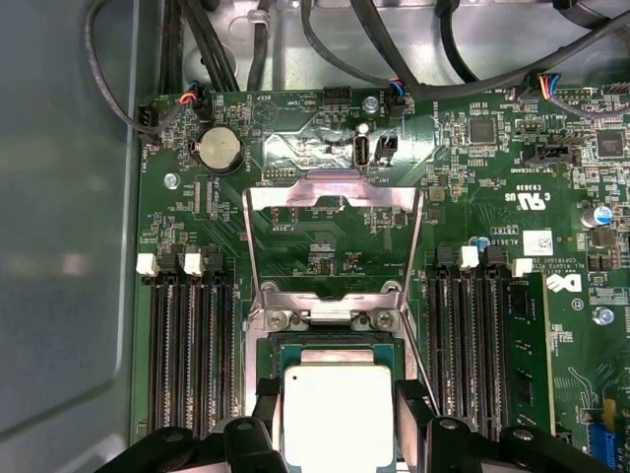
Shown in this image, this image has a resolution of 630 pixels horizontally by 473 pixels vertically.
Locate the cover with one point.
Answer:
(335,192)

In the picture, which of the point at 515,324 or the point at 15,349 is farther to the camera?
the point at 515,324

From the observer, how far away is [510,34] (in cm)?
19.9

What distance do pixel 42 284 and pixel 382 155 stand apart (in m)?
0.142

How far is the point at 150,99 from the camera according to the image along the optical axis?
0.619ft

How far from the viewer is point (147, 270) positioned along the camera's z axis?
16.4 cm

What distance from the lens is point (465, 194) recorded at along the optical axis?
0.178 metres

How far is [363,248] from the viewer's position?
17.8cm

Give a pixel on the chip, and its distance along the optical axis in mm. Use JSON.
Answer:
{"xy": [340, 415], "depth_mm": 147}

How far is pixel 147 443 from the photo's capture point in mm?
96

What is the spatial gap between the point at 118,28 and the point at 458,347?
0.205 metres

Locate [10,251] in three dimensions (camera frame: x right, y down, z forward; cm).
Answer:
(-9.0, 0.3, 11.3)

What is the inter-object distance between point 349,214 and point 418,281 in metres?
0.043

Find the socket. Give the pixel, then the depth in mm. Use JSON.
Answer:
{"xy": [335, 341], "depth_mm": 159}

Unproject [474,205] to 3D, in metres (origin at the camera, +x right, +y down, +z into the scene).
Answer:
(0.073, -0.017, 0.178)

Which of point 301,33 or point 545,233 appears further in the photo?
point 301,33

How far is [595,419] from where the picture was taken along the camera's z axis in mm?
166

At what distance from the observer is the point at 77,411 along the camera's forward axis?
5.60 inches

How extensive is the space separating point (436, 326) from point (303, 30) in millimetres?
157

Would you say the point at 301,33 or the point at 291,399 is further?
the point at 301,33
